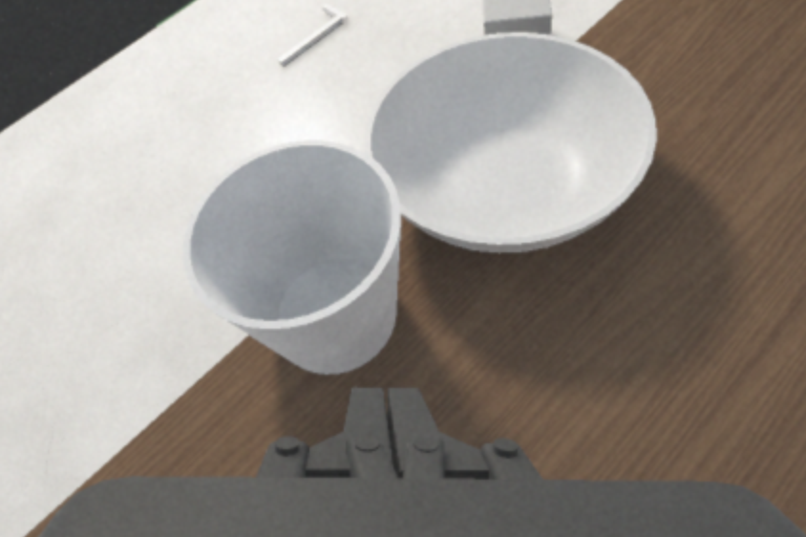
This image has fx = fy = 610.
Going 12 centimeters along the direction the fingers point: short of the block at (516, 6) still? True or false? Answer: true
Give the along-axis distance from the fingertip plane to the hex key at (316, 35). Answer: Along the gripper's pointing direction, the hex key at (316, 35) lies ahead of the fingertips by 29.8 centimeters.
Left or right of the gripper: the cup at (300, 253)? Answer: Compared with the jaws, the cup at (300, 253) is off to the left.
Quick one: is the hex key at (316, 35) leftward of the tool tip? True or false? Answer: true
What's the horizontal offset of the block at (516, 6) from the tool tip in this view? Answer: Laterally, the block at (516, 6) lies away from the gripper tips by 8.7 centimeters to the right.
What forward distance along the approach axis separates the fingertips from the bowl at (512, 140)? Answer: For the fingertips to be even with the bowl at (512, 140), the arm must advance 19.8 centimeters.
